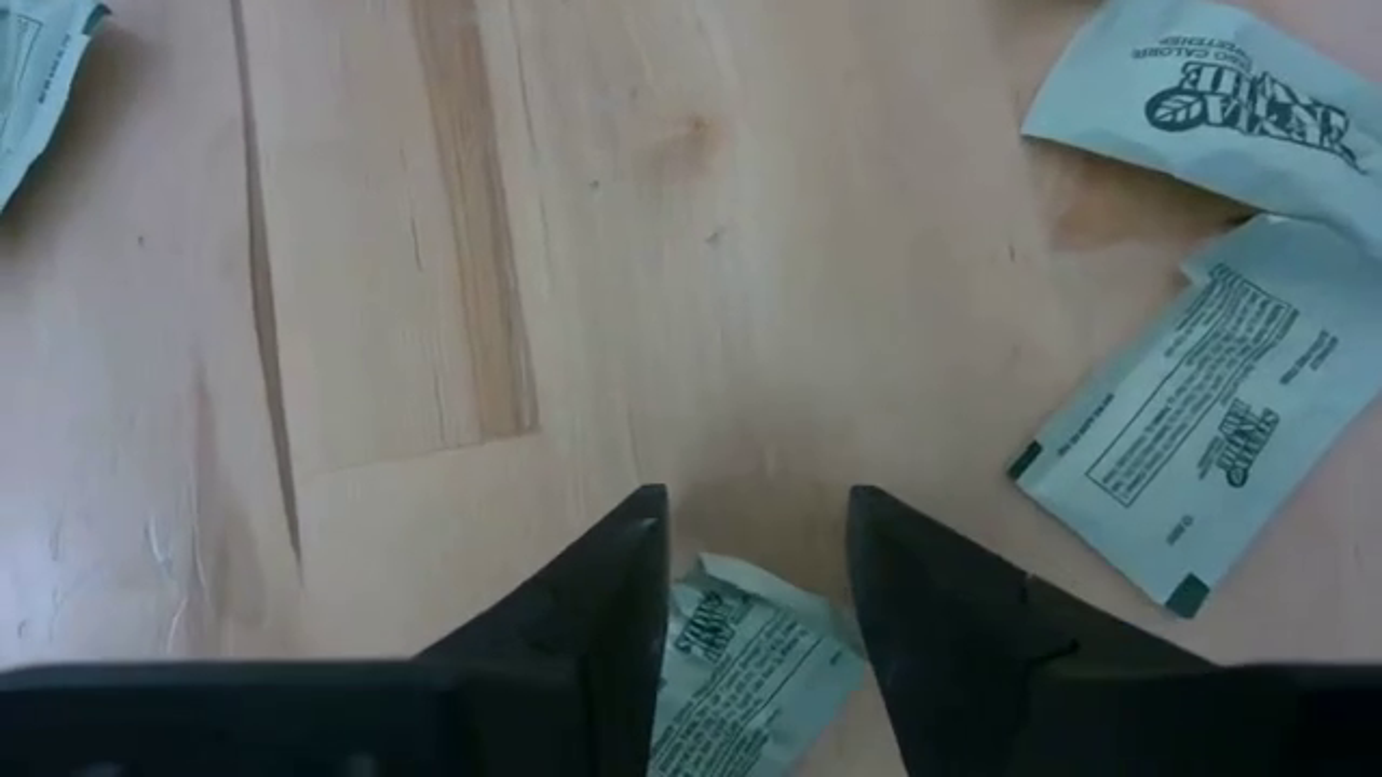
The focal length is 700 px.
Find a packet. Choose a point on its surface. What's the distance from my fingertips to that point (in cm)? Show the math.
Where the fingertips would meet: pixel (762, 517), depth ≈ 11.0 cm
Packet: pixel (1188, 441), depth ≈ 10.5 cm
Ahead = object depth − fingertip depth = 10.5 − 11.0 = -0.5 cm
Right of the fingertips ≈ 6.5 cm
Down from the fingertips ≈ -1.2 cm
Straight-line distance = √(ahead² + right² + down²) = √((-0.5)² + 6.5² + (-1.2)²) = 6.6 cm
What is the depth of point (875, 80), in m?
0.117
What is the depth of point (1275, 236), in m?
0.105
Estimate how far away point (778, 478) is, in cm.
11.1
